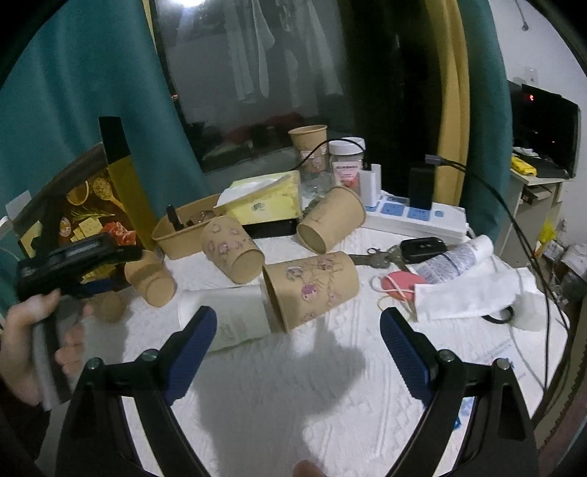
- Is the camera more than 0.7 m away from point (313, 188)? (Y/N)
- N
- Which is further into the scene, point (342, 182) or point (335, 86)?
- point (335, 86)
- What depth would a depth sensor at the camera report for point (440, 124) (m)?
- about 0.518 m
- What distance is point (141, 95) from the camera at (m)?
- about 0.253 m
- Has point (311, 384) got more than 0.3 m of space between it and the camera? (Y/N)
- N
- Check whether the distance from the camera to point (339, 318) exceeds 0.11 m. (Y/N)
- Y
